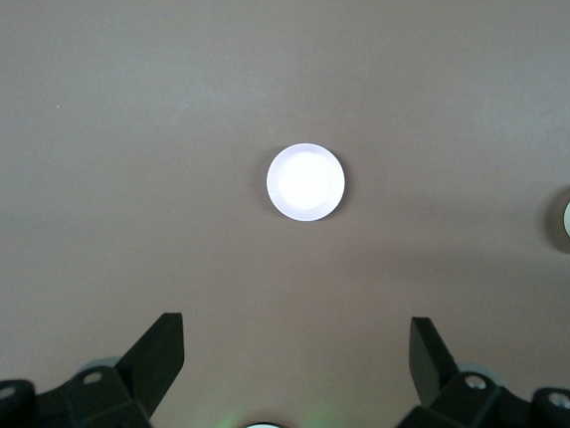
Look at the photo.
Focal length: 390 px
What does the white bowl at 305,176 measure across?
Answer: 12.2cm
Need depth of the white bowl at 305,176 from the camera.
Answer: 62.9cm
